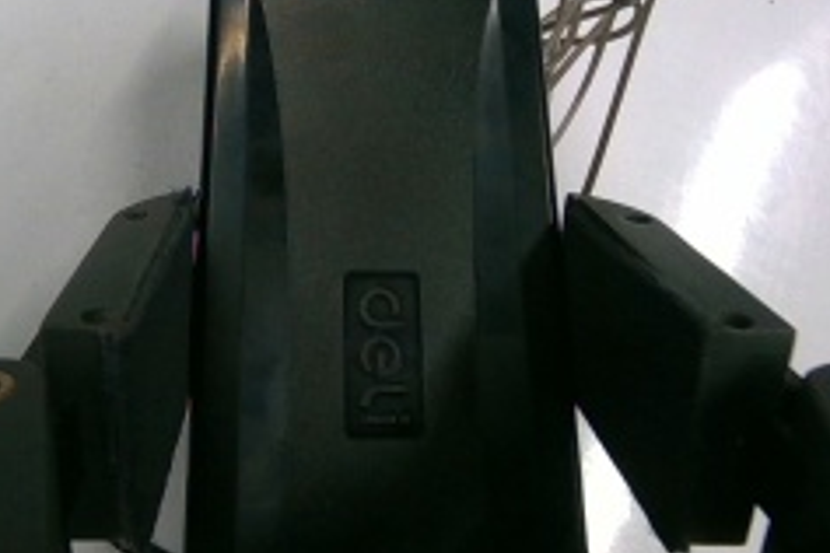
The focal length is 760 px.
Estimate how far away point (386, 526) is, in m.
0.078
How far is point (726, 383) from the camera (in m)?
0.065
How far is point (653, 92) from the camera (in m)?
0.147
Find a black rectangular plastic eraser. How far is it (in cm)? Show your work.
Pixel: (386, 481)
Endpoints: (201, 281), (555, 281)
Span in the image = 555 - 201 = 354 px
True span ≈ 4.0 cm
Depth = focal length · true span / span in the image = 760 · 4.0 / 354 = 8.6 cm
